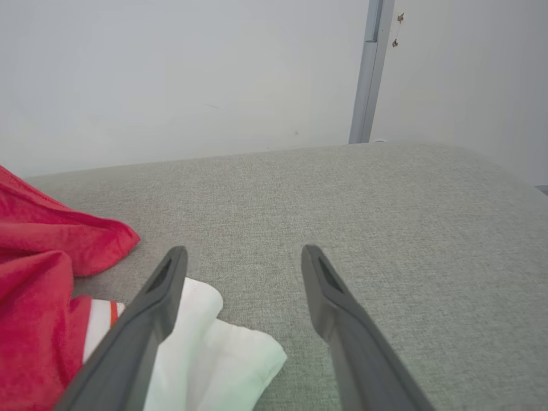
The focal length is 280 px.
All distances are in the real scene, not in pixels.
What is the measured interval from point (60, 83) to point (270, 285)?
0.455 metres

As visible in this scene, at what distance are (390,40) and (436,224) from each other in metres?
0.390

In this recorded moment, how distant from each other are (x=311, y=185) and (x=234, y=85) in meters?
0.262

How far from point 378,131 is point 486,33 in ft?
0.762

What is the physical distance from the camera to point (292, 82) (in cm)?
47.2

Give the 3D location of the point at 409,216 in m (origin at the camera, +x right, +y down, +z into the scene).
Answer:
(0.113, 0.009, 0.255)

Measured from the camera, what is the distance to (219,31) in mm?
407

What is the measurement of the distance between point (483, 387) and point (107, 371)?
0.176m

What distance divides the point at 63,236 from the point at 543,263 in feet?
1.088

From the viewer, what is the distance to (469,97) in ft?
1.925

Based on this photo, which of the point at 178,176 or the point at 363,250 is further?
the point at 178,176

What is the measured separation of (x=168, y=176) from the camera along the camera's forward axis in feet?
1.027

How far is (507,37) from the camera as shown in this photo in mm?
533

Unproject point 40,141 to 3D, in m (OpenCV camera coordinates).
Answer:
(-0.402, -0.111, 0.435)

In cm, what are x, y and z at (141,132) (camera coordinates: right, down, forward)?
(-22.8, -12.7, 46.4)

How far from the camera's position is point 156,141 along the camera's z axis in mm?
479

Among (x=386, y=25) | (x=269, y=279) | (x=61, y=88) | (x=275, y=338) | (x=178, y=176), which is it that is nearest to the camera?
(x=275, y=338)

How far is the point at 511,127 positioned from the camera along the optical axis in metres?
0.645

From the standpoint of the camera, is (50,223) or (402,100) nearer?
(50,223)

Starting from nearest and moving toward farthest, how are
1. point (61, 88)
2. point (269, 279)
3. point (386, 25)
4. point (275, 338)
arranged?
point (275, 338)
point (269, 279)
point (61, 88)
point (386, 25)

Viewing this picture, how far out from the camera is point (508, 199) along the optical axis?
28.5 cm

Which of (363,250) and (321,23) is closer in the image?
(363,250)

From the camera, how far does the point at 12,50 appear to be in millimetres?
354
